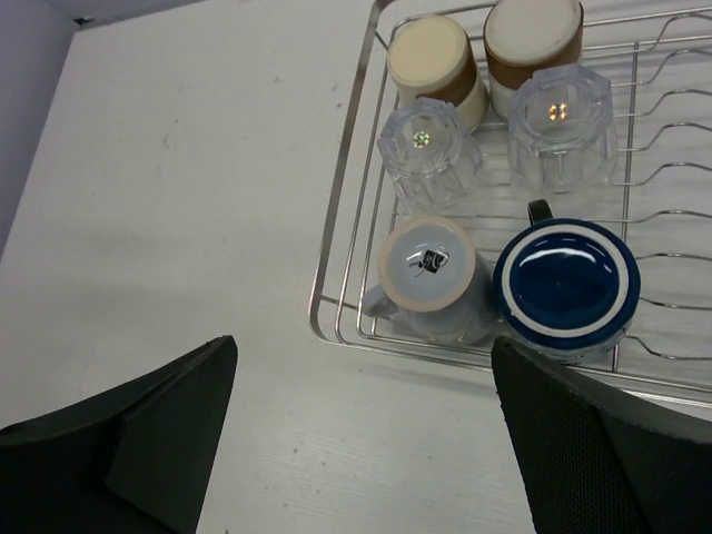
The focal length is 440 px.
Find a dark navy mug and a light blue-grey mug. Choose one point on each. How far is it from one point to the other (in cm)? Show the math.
Dark navy mug: at (567, 287), depth ≈ 25.9 cm
Light blue-grey mug: at (433, 273), depth ≈ 28.3 cm
Offset in the image plane ≈ 7.7 cm
Depth offset = 28.3 - 25.9 = 2.4 cm
Distance = sqrt(offset in the image plane^2 + depth offset^2) = sqrt(7.7^2 + 2.4^2) = 8.1 cm
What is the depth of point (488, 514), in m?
0.344
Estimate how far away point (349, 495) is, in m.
0.389
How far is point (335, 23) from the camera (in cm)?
53.4
